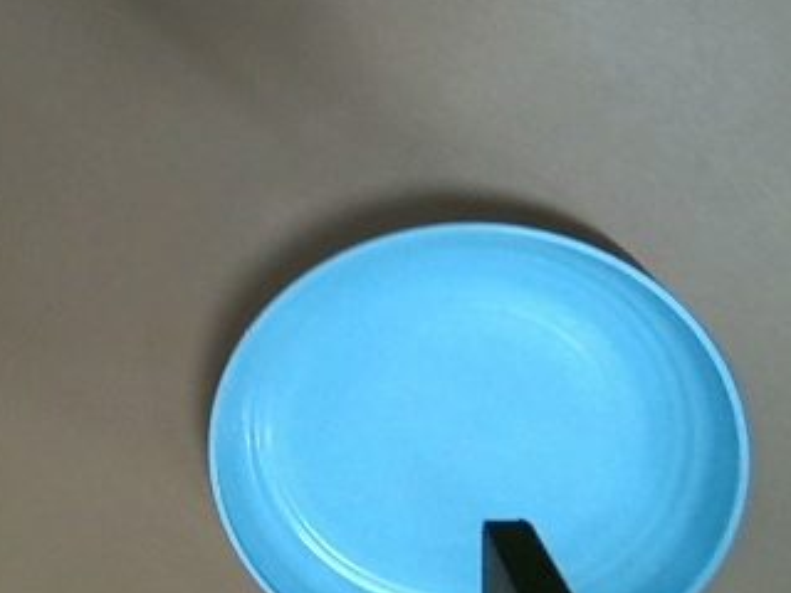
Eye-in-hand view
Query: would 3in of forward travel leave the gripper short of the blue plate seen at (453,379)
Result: yep
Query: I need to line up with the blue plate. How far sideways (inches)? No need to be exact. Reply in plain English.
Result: Close to 3in right.
